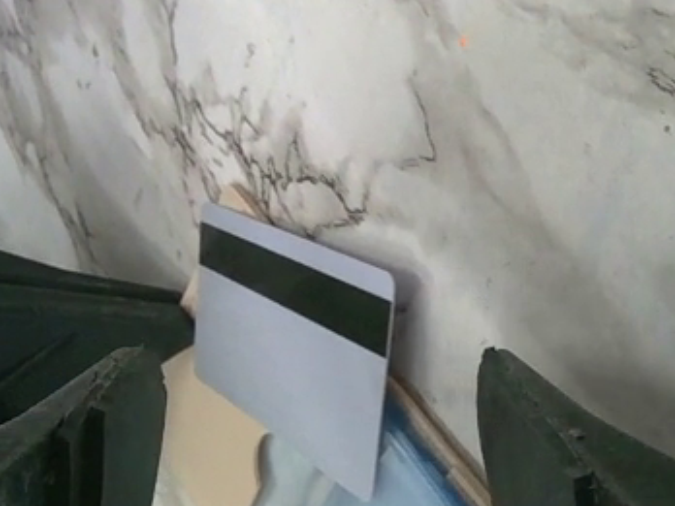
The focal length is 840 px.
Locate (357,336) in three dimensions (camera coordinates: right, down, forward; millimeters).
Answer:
(5, 19, 191)

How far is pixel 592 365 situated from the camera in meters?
0.151

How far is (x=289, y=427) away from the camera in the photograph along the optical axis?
0.217 metres

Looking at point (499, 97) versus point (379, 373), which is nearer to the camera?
point (499, 97)

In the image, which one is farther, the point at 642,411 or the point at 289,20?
the point at 289,20

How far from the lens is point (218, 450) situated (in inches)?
10.05

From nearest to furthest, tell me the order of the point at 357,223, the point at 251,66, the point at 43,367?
the point at 357,223 < the point at 251,66 < the point at 43,367

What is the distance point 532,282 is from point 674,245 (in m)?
0.030

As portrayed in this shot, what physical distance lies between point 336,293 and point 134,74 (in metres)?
0.118

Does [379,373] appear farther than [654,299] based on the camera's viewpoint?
Yes

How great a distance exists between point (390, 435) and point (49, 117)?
0.704 feet

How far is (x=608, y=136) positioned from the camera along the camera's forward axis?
0.460 ft

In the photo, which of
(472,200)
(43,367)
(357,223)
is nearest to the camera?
(472,200)

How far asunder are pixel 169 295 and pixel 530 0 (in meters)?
0.153

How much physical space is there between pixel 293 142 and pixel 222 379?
7.6 centimetres

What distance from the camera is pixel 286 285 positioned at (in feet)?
0.695

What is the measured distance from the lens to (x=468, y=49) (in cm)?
16.1

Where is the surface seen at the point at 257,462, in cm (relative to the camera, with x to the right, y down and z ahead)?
(-2.3, 5.9, 23.8)

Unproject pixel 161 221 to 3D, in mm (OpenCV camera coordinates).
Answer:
(-57, -10, 273)

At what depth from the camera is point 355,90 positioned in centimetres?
18.8

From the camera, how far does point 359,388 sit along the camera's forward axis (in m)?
0.191

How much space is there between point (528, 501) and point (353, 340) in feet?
0.300

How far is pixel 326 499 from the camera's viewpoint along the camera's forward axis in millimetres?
214
